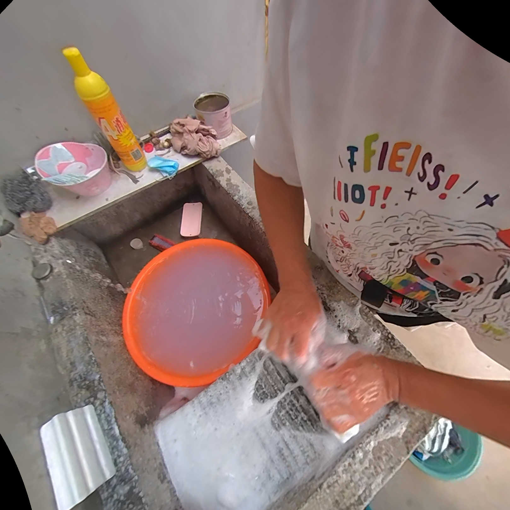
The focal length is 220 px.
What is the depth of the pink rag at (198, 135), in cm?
59.0
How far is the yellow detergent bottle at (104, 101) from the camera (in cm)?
48.0
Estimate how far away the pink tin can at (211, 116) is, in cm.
62.2
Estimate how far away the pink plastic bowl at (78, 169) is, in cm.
52.2
